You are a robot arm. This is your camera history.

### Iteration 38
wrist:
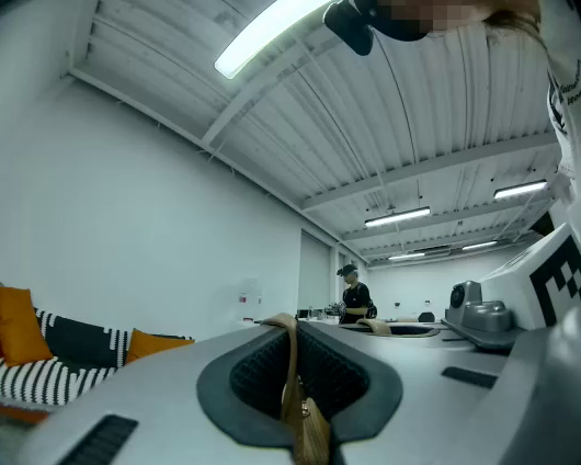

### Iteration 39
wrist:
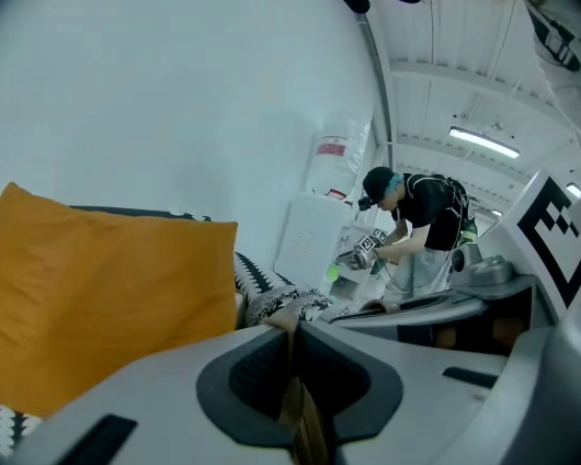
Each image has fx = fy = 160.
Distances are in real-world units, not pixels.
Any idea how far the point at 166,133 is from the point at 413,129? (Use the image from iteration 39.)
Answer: Close to 398 cm.
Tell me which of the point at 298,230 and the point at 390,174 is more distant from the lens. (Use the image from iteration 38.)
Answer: Looks like the point at 298,230.
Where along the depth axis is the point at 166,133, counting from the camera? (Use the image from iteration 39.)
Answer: Close to 37 cm.
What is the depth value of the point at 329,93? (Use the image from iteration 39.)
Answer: Its depth is about 92 cm.
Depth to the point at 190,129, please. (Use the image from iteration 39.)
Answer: Somewhere near 42 cm.
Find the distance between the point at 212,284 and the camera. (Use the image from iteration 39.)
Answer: Close to 27 cm.
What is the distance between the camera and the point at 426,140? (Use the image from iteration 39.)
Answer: Roughly 264 cm.
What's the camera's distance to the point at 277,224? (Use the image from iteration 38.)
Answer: Its depth is about 279 cm.
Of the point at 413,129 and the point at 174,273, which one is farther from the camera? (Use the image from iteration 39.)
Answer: The point at 413,129 is the more distant one.
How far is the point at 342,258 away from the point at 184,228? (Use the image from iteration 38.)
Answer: I get 406 cm.
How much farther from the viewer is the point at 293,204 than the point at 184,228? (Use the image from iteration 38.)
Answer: Looks like 129 cm.
